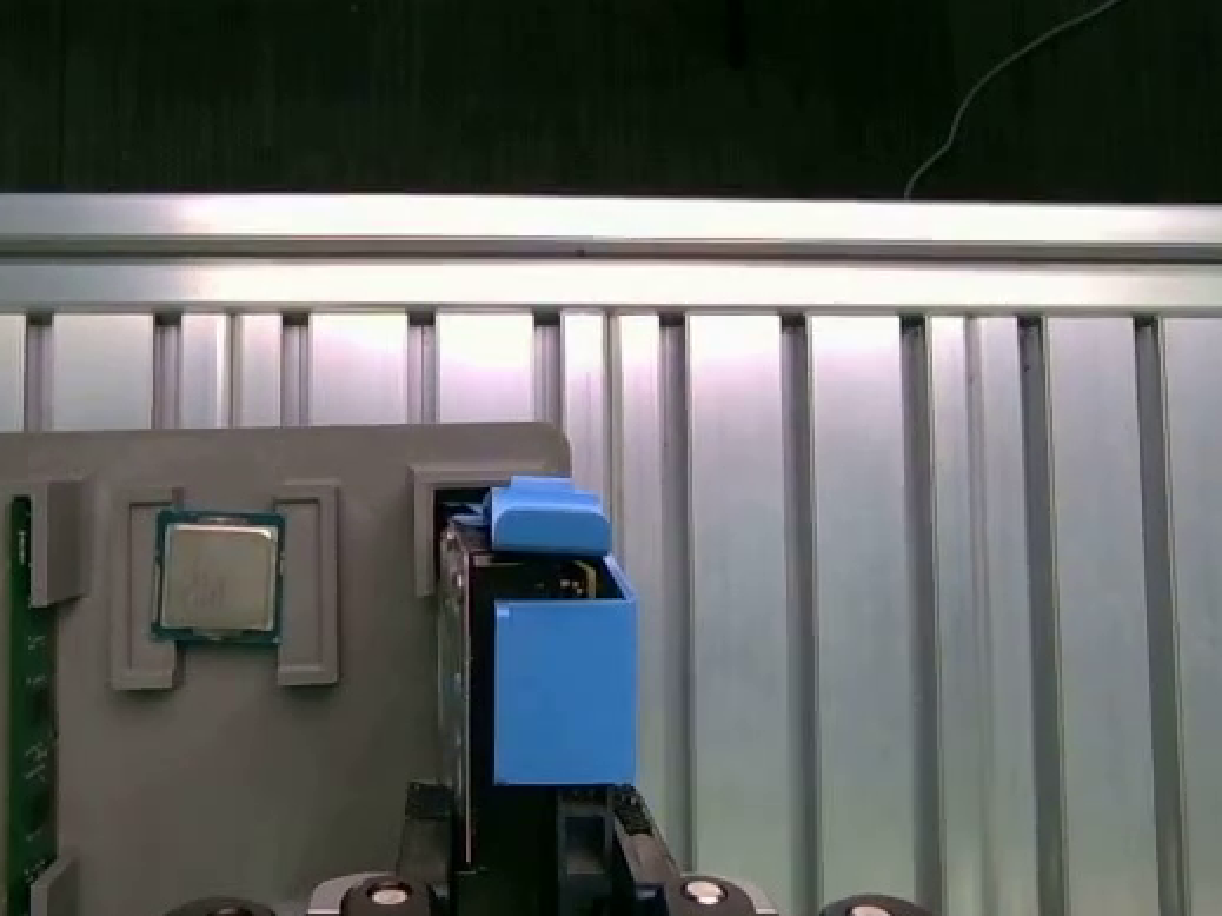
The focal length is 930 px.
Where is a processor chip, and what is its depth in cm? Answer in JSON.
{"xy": [215, 556], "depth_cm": 26.3}
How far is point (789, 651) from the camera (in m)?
0.29
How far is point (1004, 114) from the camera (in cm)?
114.5
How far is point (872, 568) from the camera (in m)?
0.29
